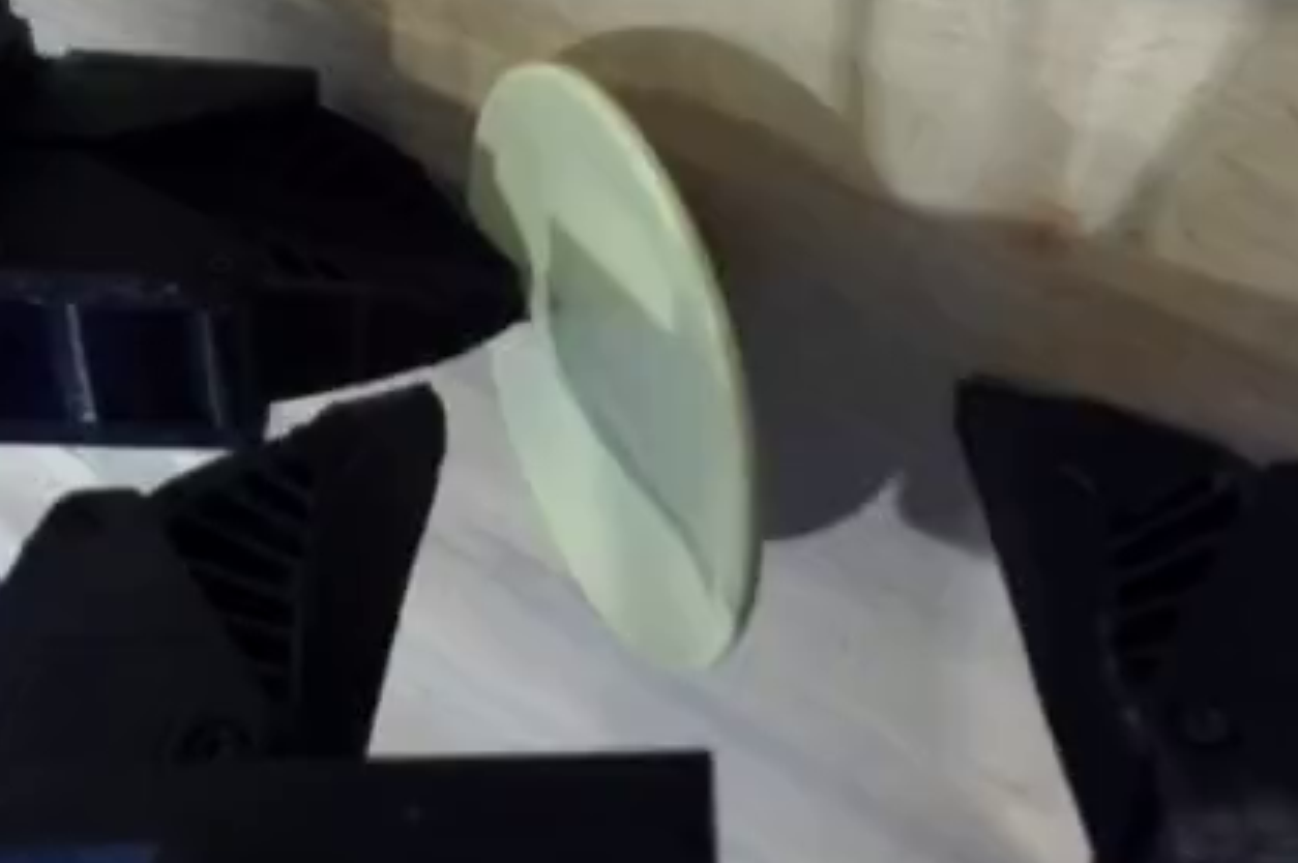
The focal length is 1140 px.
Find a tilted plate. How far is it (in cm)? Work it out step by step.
Position in the image: (616, 374)
Opposite edges: (540, 64), (691, 667)
Size in pixels = sqrt((691 - 540)^2 + (667 - 64)^2) = 622 px
Real size ≈ 10.8 cm
Depth = focal length * real size / size in pixels = 1140 * 10.8 / 622 = 19.8 cm
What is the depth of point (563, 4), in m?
0.21
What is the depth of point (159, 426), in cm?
19.8
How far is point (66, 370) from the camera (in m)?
0.19
